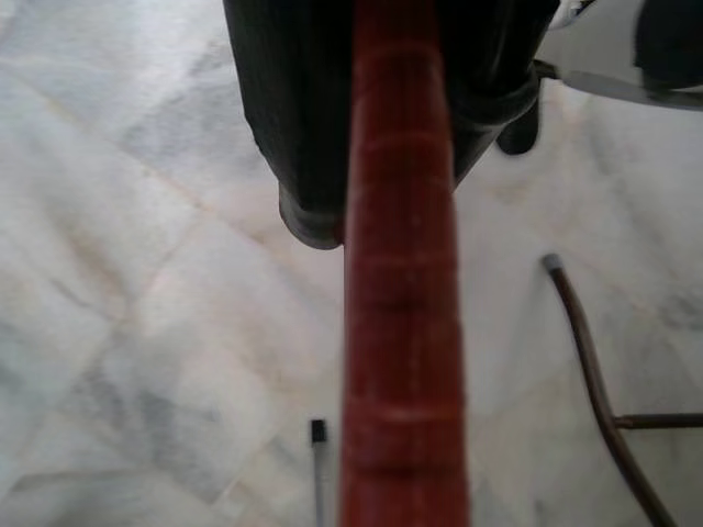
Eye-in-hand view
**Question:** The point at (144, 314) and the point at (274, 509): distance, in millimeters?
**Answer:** roughly 344 mm

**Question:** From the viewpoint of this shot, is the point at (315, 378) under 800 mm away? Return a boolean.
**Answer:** true

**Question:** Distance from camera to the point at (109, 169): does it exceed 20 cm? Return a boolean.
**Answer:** true

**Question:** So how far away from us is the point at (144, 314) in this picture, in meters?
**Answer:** roughly 0.587 m

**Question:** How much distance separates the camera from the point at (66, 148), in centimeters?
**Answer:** roughly 54.8 cm

